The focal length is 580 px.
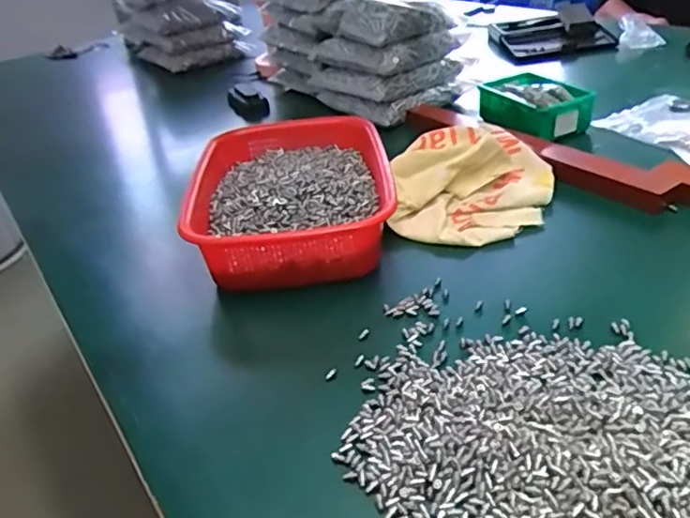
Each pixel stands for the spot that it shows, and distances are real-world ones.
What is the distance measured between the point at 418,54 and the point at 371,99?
95 millimetres

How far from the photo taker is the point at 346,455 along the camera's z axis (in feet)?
1.268

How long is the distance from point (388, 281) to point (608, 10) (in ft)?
6.067

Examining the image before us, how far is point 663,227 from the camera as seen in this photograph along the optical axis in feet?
1.930

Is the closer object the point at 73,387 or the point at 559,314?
the point at 559,314

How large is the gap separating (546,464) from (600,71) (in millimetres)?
953

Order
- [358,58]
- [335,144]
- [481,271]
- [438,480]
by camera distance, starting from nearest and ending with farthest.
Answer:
[438,480] < [481,271] < [335,144] < [358,58]

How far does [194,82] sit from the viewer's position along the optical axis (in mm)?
1264

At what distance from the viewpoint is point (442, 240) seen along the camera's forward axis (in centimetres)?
59.1

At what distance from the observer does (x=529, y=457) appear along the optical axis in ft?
1.179

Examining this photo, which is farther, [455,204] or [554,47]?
[554,47]

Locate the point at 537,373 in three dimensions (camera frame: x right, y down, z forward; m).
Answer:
(0.143, 0.085, 0.429)

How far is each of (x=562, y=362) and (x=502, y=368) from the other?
0.046 m

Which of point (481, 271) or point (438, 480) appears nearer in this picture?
point (438, 480)

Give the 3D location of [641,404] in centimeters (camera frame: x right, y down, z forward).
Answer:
(20.2, 9.9, 39.2)

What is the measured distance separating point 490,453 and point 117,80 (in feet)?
3.869

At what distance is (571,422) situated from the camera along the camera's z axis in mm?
381

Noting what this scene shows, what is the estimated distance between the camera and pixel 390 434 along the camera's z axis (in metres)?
0.394

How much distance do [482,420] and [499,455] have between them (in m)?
0.029

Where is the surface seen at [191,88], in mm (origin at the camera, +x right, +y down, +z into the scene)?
(-340, -378, 1280)

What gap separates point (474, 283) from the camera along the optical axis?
1.755ft

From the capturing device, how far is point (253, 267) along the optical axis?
0.533 m

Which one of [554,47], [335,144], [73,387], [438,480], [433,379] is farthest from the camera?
[73,387]
